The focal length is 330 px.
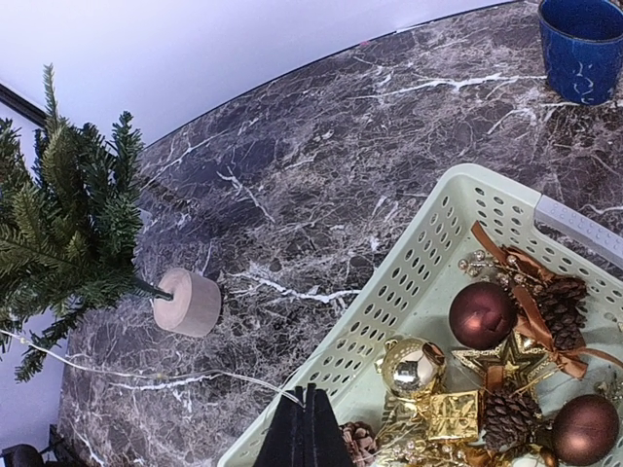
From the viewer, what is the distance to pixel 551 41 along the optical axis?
0.664 feet

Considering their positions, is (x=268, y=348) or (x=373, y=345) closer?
(x=373, y=345)

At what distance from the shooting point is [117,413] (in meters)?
0.423

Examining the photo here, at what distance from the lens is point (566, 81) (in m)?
0.224

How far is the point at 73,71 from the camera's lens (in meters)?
0.537

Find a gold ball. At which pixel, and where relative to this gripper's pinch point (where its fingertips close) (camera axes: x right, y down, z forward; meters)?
(411, 368), offset (0.074, 0.039, 0.113)

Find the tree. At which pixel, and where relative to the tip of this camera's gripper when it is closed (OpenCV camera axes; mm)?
(68, 215), offset (-185, -67, 125)

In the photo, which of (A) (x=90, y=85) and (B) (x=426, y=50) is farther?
(A) (x=90, y=85)

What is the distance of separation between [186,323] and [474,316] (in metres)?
0.297

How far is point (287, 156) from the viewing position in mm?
424

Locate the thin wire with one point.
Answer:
(211,372)

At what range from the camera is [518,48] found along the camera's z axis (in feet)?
0.966

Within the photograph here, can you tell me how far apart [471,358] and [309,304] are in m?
0.163

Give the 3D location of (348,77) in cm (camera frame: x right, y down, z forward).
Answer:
(6.4, -21.8, 42.6)

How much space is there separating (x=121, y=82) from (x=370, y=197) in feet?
1.903

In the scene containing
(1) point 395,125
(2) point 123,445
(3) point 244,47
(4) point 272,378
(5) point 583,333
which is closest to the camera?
(5) point 583,333

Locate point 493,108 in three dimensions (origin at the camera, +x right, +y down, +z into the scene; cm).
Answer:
(19.7, -13.0, 29.0)

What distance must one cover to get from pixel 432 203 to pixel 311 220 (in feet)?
0.580

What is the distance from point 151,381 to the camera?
404 millimetres

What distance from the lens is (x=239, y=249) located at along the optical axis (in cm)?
40.4

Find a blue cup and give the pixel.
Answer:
(583, 44)
